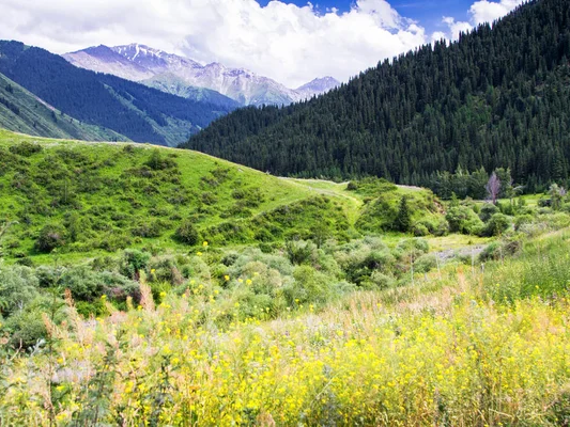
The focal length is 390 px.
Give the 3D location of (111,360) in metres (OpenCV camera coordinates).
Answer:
(-1.24, 1.05, 2.82)

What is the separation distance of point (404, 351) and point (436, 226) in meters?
53.2

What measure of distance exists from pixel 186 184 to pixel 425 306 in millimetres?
50044

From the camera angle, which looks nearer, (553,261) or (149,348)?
(149,348)

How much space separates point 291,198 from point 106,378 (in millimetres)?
54174

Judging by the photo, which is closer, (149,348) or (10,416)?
(10,416)

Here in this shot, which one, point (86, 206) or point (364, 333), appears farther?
point (86, 206)

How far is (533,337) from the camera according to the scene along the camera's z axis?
5404 millimetres

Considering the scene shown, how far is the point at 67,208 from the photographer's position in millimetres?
46083

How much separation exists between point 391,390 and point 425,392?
1.19 ft

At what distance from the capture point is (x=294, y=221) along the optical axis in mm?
51537

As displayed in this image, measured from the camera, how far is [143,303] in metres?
4.45

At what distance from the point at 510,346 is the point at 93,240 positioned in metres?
42.7

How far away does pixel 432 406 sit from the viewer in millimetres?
3861

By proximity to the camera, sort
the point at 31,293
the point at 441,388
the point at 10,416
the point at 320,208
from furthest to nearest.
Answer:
the point at 320,208, the point at 31,293, the point at 441,388, the point at 10,416

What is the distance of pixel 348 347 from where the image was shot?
5.41 meters

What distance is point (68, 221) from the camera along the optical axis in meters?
42.8

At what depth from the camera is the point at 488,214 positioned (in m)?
59.8

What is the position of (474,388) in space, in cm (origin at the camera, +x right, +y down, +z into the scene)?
(198, 183, 413)

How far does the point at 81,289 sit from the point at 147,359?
2467 centimetres

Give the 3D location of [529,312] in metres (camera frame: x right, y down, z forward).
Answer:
(4.14, 1.67, 6.70)

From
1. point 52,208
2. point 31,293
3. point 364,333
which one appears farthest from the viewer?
point 52,208

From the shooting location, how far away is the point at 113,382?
302 cm
